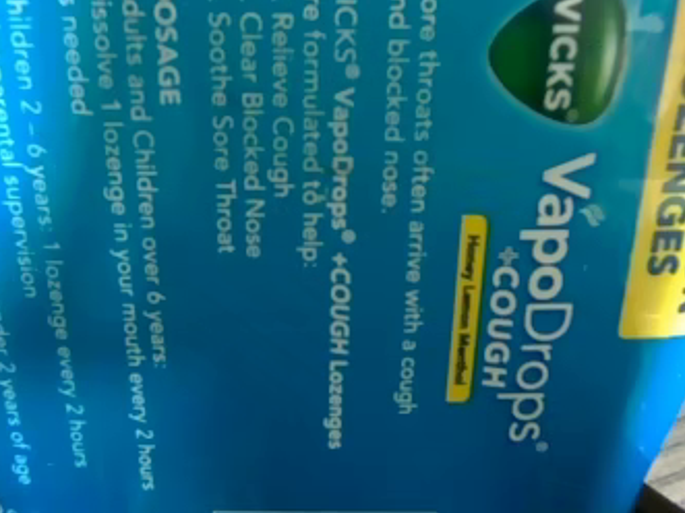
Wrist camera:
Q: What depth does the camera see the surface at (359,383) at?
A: around 2.6 in
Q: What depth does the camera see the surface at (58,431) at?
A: around 2.6 in
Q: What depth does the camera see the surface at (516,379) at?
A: around 2.6 in
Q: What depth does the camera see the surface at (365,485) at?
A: around 2.8 in
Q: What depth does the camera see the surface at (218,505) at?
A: around 2.8 in
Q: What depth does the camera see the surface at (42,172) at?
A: around 2.2 in
